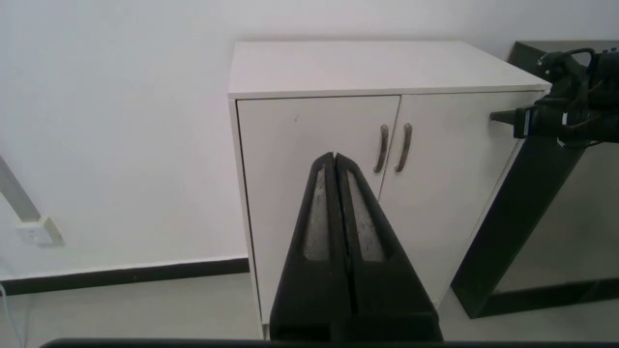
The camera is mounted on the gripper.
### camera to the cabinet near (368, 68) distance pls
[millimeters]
Around 500 mm

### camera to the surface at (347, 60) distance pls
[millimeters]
Around 527 mm

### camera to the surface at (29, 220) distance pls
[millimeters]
Around 798 mm

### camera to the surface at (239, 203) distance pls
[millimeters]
Around 882 mm

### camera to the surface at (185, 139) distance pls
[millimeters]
Around 740 mm

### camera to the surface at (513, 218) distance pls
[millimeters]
Around 751 mm

